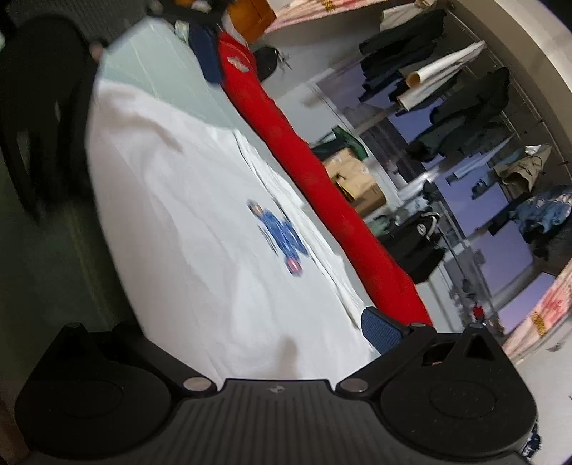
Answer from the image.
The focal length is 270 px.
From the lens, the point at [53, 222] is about 9.2 cm away.
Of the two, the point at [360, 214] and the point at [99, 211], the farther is the point at [360, 214].
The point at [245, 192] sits 32.0 cm from the camera.
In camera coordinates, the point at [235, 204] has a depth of 27.1 cm.
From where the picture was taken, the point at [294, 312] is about 24.2 cm away.
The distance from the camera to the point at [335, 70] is 231.4 cm.
